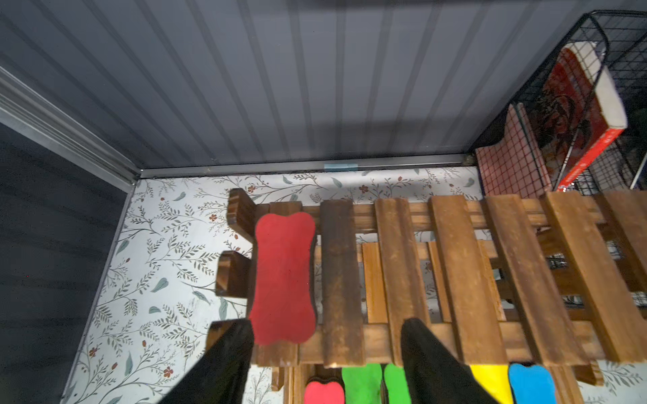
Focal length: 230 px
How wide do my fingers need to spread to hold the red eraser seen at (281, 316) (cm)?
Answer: Approximately 3.3 cm.
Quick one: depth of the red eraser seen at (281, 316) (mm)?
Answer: Close to 130 mm.
